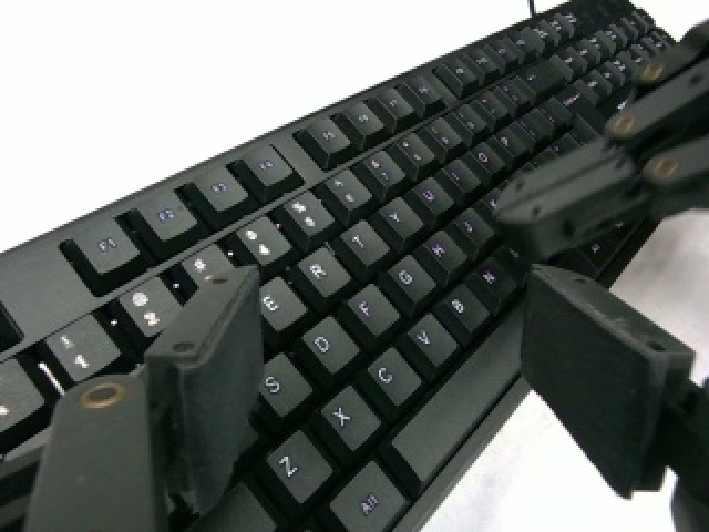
viewer distance to the spot at pixel 103,140 (millimetres) ... 173
the spot at pixel 592,116 depth estimate (millimetres) ... 245
camera-to-spot at pixel 331,45 distance (millimetres) ... 240
the spot at pixel 309,52 depth value (millimetres) ... 232
